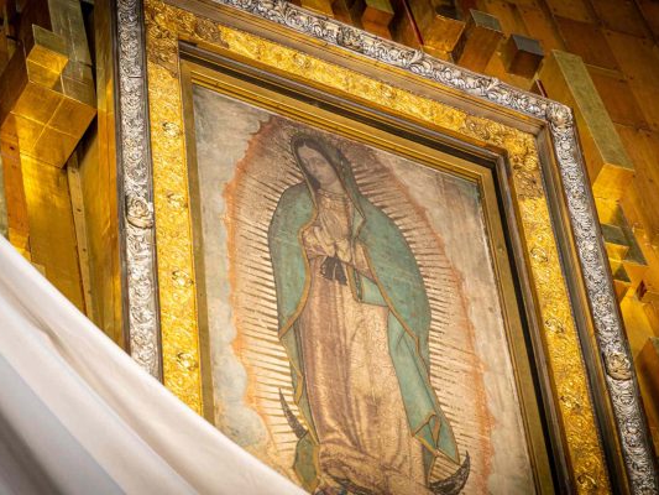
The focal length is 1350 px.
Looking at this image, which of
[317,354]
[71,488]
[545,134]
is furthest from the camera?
[545,134]

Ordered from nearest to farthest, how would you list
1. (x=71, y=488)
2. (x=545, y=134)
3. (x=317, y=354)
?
(x=71, y=488), (x=317, y=354), (x=545, y=134)

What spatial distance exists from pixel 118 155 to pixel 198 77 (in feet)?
1.79

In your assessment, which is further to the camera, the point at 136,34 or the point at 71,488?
the point at 136,34

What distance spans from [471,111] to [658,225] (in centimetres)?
122

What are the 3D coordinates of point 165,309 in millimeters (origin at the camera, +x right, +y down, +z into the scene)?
(-427, 162, 3497)

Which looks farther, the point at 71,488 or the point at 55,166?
the point at 55,166

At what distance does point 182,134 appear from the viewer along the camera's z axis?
3.91m

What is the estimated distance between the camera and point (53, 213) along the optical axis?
3853mm

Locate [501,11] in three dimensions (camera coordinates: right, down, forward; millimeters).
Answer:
(809, -1109, 6331)

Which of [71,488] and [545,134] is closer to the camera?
[71,488]

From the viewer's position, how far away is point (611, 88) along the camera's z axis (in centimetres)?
619

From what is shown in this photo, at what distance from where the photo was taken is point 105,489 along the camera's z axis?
265cm

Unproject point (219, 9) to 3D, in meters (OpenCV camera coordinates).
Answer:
(-0.36, -0.77, 4.36)

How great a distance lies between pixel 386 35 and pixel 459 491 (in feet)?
7.43

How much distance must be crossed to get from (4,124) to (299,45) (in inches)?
40.9

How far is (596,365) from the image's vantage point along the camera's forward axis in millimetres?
4218

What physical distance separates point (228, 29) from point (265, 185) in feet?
2.05

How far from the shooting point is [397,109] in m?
4.53

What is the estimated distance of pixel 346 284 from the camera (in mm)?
3973

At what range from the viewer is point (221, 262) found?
374 centimetres

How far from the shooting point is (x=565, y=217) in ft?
15.1

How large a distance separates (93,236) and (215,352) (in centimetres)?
51
